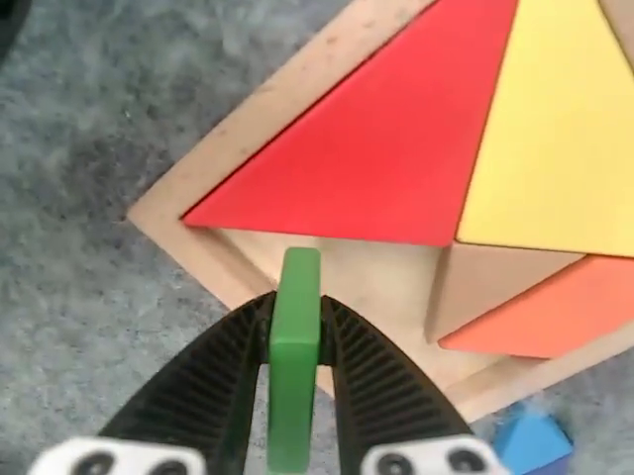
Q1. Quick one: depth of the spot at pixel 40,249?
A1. 5.2 in

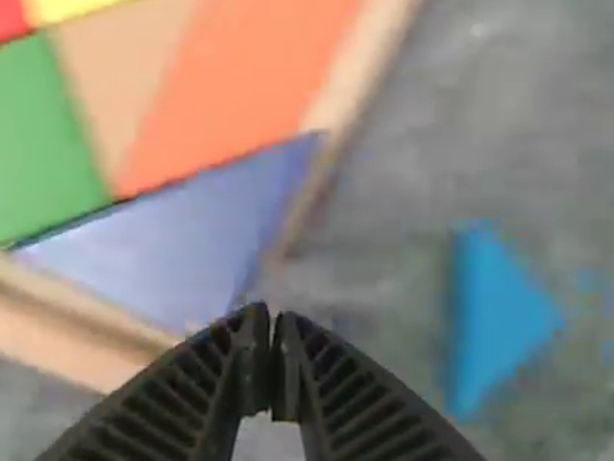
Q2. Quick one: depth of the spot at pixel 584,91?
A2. 6.2 in

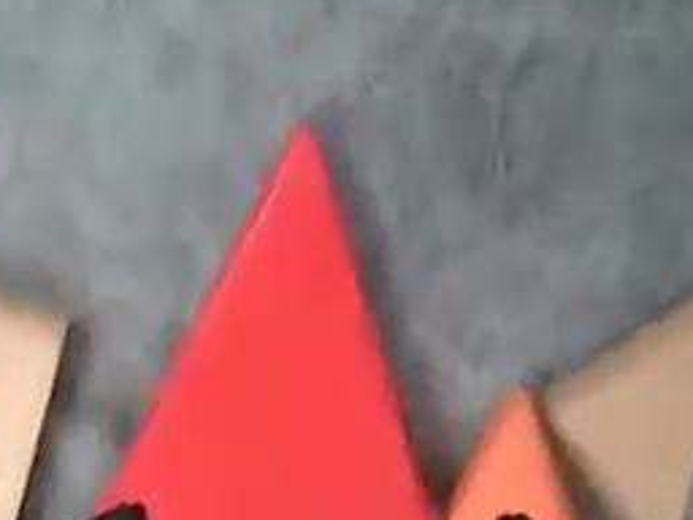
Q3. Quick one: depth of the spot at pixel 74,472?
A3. 7.5 in

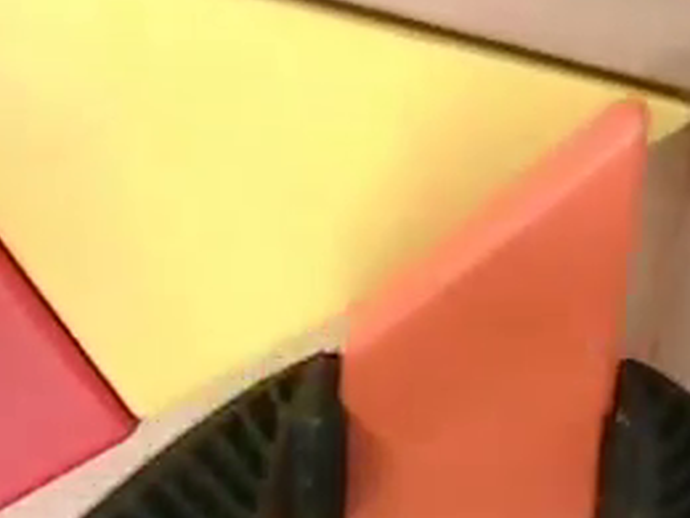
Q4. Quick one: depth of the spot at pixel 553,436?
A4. 4.5 in

